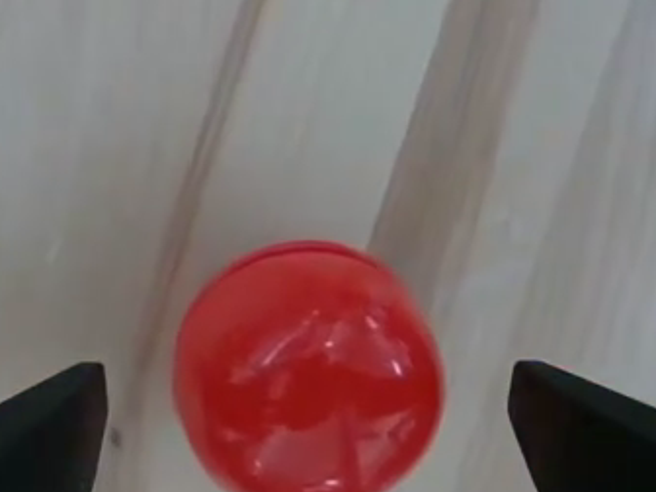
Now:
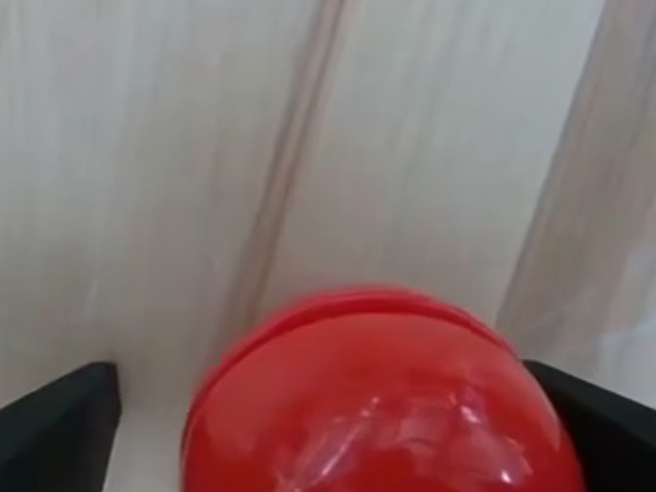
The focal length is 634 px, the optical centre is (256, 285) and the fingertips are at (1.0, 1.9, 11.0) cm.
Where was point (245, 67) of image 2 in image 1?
[178, 79]
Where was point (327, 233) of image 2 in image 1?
[230, 218]
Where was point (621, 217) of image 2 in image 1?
[445, 205]
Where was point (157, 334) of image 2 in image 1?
[99, 302]
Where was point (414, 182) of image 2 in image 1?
[296, 178]
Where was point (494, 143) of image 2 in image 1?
[353, 151]
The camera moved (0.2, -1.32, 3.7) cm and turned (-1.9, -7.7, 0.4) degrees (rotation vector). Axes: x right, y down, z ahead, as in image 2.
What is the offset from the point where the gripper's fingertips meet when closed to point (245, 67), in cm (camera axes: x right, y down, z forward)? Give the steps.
In image 1: (178, 79)
Lens distortion: small, but the point shifts too little to triangulate reliably
Estimated depth ≈ 10.3 cm
Right of the camera = (x − centre x) × depth ÷ focal length = (245 − 256) × 10.3 ÷ 634 = -0.2 cm
Down from the camera = (y − centre y) × depth ÷ focal length = (67 − 285) × 10.3 ÷ 634 = -3.5 cm
From the fingertips = (right, down, depth) − fingertips = (-0.2, -3.5, 10.3) − (1.0, 1.9, 11.0) = (-1.2, -5.4, -0.7) cm
Is that point where the fingertips would close? no
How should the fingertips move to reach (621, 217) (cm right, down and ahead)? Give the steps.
In image 1: (445, 205)
Lens distortion: small
With the camera's turn undone = (445, 205) rotated by (1.9, 7.7, -0.4) degrees = (543, 177)
Parallax in x = 543 − 621 = -78 px
Pixels from centre = 543 − 256 = 287 px
Depth = (focal length × move right − pixels from centre × move ahead) ÷ parallax = (634 × 0.2 − 287 × 3.7) ÷ (-78) = (126.8 − 1061.9) ÷ (-78) = -935.1 ÷ (-78) = 12.0 cm
Right of the camera = (x − centre x) × depth ÷ focal length = (621 − 256) × 12.0 ÷ 634 = 6.9 cm
Down from the camera = (y − centre y) × depth ÷ focal length = (217 − 285) × 12.0 ÷ 634 = -1.3 cm
From the fingertips = (right, down, depth) − fingertips = (6.9, -1.3, 12.0) − (1.0, 1.9, 11.0) = (5.9, -3.2, 1.0) cm
Is that point where the fingertips would close? no
